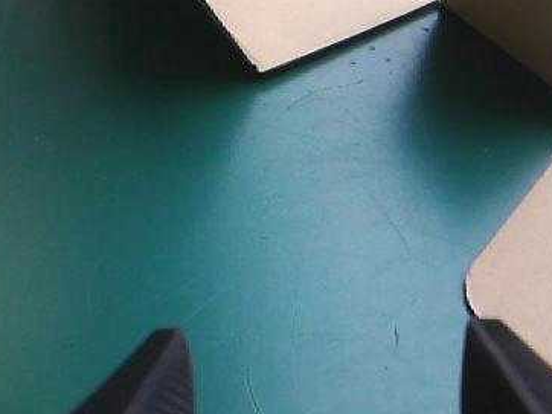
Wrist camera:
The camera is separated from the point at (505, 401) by 94 mm.
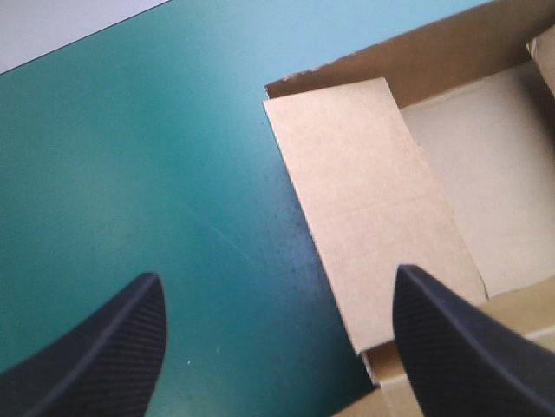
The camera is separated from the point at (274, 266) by 371 mm.
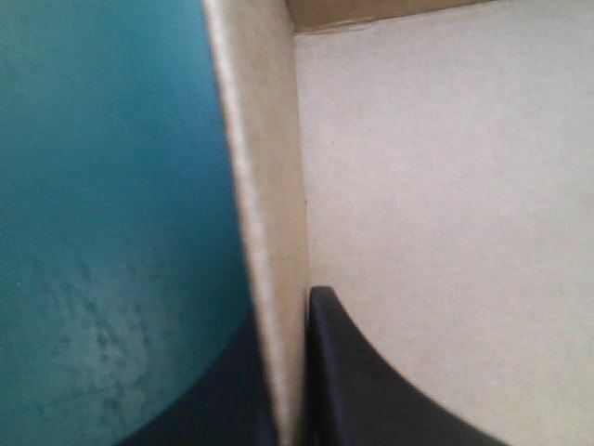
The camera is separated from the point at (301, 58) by 154 mm.
